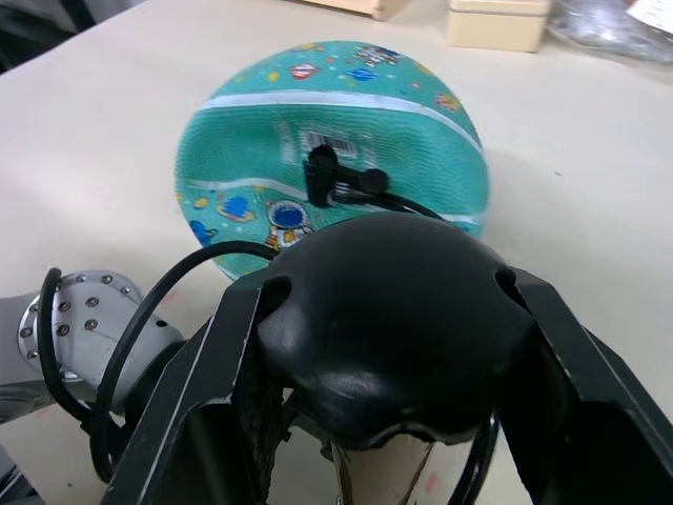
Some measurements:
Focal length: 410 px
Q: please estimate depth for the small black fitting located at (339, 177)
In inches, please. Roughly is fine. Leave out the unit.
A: 8
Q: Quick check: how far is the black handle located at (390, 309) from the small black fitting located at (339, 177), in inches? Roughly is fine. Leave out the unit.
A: 6
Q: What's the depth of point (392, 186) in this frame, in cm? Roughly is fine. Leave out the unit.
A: 20
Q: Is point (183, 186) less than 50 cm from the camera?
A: yep
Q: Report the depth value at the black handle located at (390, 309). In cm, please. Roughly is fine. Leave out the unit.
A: 6
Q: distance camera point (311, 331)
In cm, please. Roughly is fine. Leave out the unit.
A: 6
